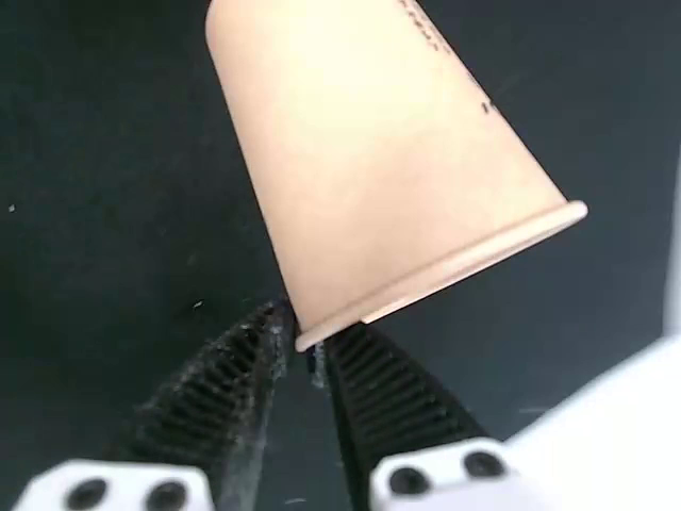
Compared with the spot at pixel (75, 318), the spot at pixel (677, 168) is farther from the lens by sixteen centimetres.
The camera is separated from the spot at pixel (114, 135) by twenty-four centimetres.
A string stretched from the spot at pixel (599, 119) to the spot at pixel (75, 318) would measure thirty-eight centimetres.
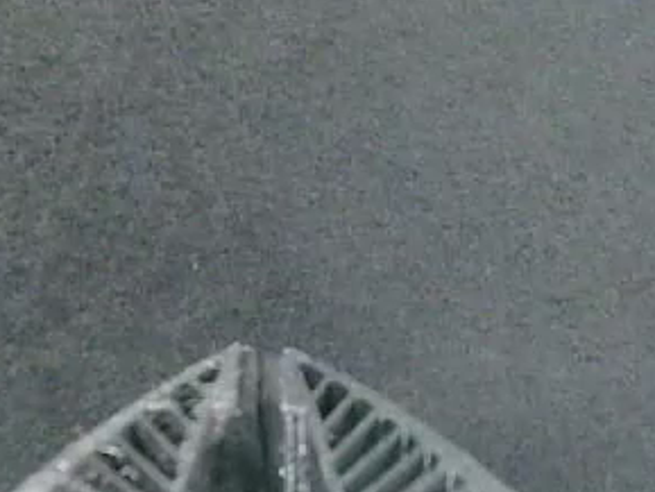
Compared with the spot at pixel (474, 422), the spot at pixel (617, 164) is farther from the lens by four centimetres.
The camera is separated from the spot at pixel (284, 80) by twenty-four centimetres.
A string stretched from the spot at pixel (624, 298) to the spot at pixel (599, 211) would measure two centimetres.
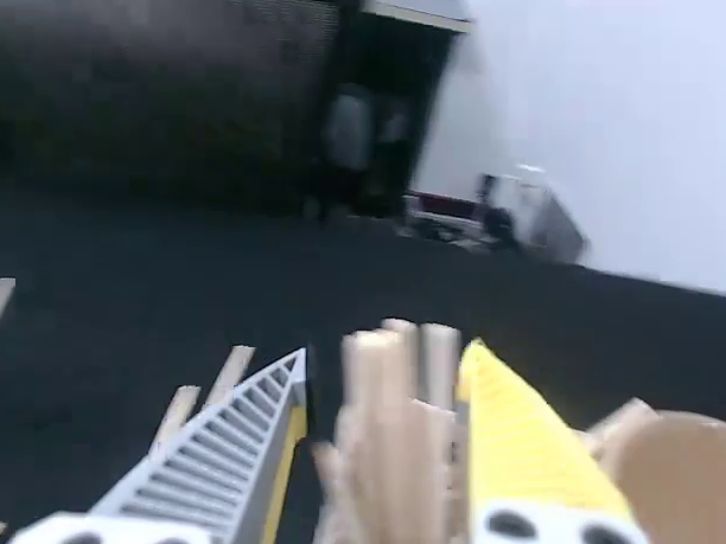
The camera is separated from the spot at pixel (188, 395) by thirty-five centimetres.
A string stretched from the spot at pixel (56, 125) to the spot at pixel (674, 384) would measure sixty-two centimetres.
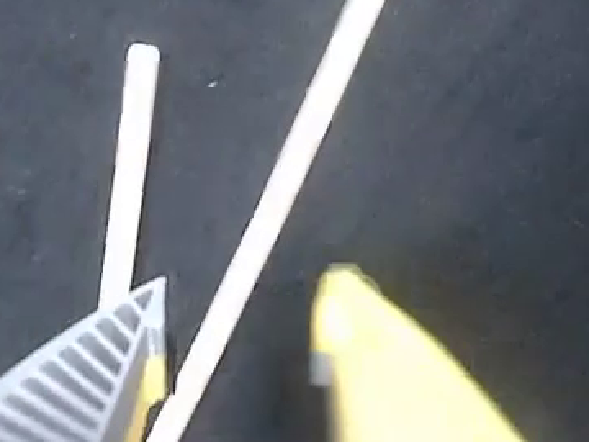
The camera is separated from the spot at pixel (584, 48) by sixteen centimetres.
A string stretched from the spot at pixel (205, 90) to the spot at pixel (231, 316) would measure five centimetres.
